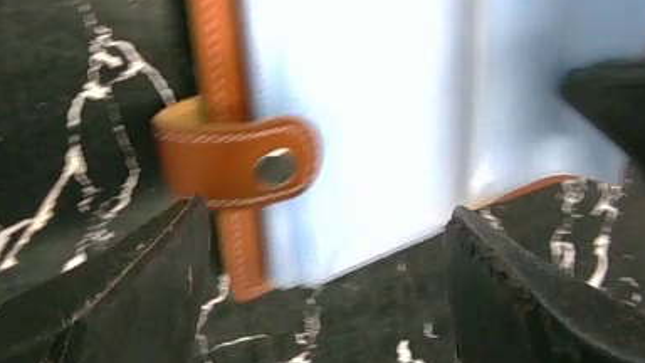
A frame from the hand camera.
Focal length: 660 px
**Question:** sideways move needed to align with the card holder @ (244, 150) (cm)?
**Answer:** Left: 1.8 cm

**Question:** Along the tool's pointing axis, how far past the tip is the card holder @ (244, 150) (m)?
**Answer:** 0.013 m

